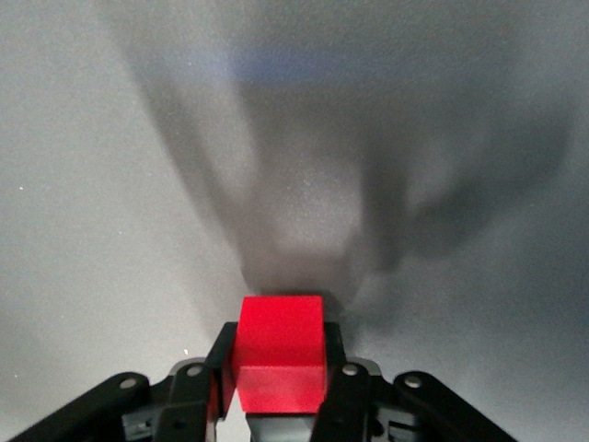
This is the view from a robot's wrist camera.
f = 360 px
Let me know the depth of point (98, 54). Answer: Depth: 0.113 m.
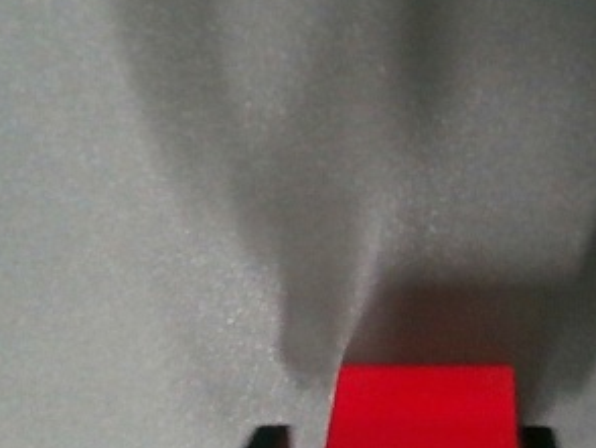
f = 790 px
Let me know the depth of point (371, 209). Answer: Depth: 0.134 m.
